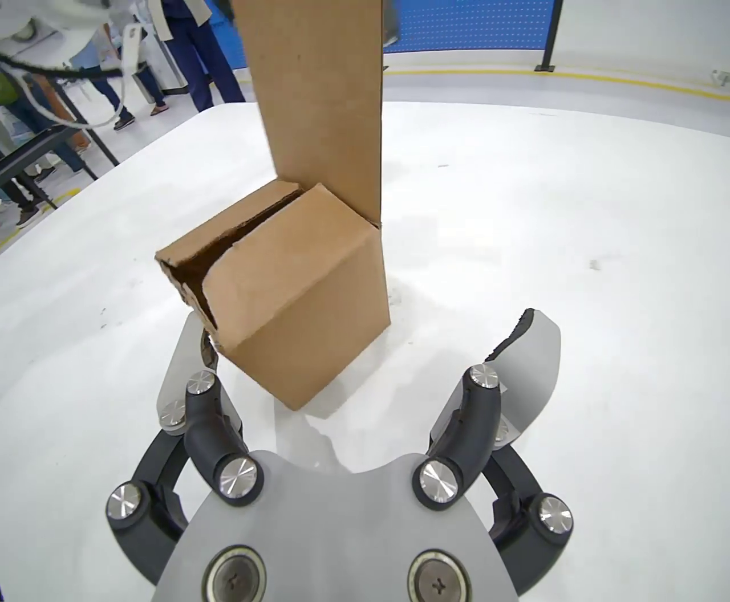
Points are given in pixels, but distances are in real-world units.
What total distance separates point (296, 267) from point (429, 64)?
3.152 metres

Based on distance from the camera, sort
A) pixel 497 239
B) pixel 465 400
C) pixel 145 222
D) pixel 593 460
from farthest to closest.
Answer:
1. pixel 145 222
2. pixel 497 239
3. pixel 593 460
4. pixel 465 400

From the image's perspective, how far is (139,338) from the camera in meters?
0.221

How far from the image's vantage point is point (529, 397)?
0.075m

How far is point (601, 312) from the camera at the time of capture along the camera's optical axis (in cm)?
15.1

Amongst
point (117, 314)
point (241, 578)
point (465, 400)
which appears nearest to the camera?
point (241, 578)

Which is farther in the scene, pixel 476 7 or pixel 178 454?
pixel 476 7

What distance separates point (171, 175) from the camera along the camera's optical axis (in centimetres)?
39.6

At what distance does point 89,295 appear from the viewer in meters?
0.271

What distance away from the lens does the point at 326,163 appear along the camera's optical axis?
11.9cm

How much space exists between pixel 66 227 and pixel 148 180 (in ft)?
0.426

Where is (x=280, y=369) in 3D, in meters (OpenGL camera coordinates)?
(-0.030, -0.033, -0.126)

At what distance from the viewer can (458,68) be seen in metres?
2.250

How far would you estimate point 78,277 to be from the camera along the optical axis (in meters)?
0.295

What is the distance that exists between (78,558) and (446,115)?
0.498m

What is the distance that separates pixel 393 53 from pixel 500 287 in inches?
125.80

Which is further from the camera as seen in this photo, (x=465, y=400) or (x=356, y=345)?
(x=356, y=345)

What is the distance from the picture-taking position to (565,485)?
0.112m

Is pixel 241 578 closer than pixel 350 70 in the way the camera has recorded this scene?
Yes

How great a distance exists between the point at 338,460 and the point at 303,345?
0.064 meters

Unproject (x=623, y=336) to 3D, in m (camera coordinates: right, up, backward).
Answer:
(0.155, -0.022, -0.140)

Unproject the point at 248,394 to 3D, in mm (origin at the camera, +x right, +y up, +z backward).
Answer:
(-61, -61, -172)

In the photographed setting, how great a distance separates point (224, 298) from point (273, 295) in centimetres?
1.9
